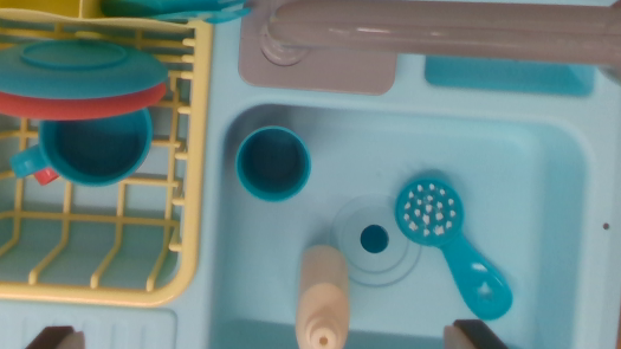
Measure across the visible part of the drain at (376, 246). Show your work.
Real span ≈ 5.8 cm
Edges: (351, 200), (395, 280)
Span in pixels = √((395 − 351)² + (280 − 200)²) = 91 px
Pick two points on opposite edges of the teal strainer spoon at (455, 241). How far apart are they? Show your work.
Real span ≈ 9.7 cm
Edges: (406, 186), (510, 303)
Span in pixels = √((510 − 406)² + (303 − 186)²) = 157 px
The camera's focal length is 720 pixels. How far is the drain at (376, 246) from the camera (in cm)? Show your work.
Distance = focal length × real span / span in pixels = 720 × 5.8 / 91 = 45.9 cm
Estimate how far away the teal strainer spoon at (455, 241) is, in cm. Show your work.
Distance = focal length × real span / span in pixels = 720 × 9.7 / 157 = 44.5 cm
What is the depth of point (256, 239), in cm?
46.0
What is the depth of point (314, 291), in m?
0.38
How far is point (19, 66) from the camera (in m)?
0.36
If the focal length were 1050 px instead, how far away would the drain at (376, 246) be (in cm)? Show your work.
Distance = focal length × real span / span in pixels = 1050 × 5.8 / 91 = 66.9 cm
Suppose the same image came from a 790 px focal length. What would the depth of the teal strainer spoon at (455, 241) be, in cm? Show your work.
Distance = focal length × real span / span in pixels = 790 × 9.7 / 157 = 48.8 cm
